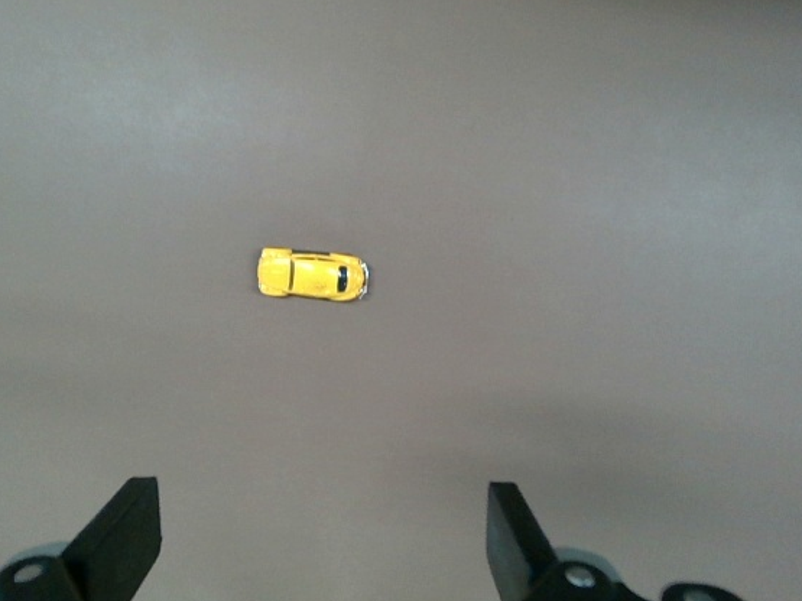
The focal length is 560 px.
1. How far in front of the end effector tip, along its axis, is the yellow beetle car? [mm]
approx. 380 mm
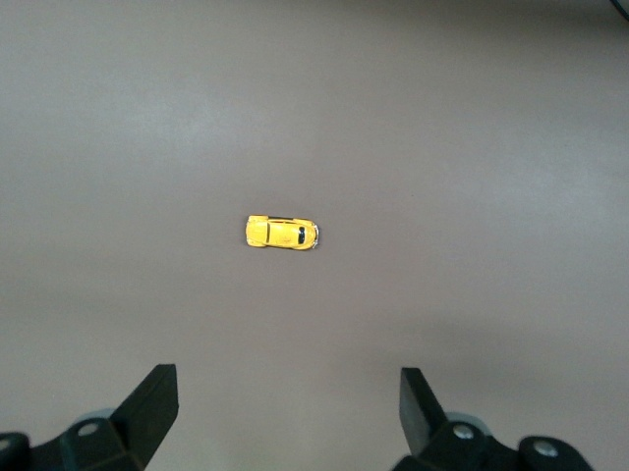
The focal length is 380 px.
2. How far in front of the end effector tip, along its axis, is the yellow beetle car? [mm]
approx. 401 mm
